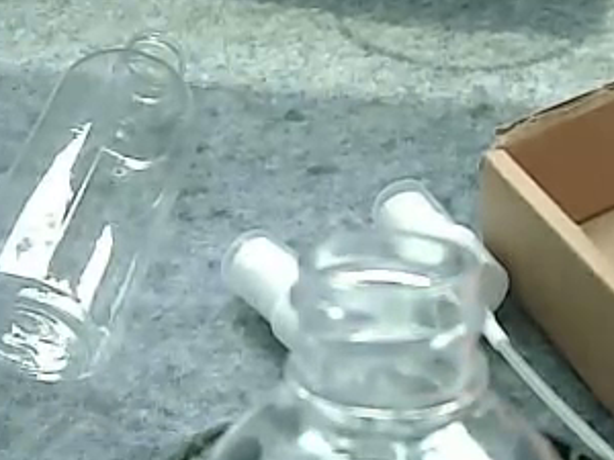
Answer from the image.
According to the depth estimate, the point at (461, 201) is 0.262 metres from the camera.
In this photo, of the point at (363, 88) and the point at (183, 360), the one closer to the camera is the point at (183, 360).
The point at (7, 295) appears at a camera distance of 0.250 metres.
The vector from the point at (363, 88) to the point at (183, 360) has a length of 0.115 metres.
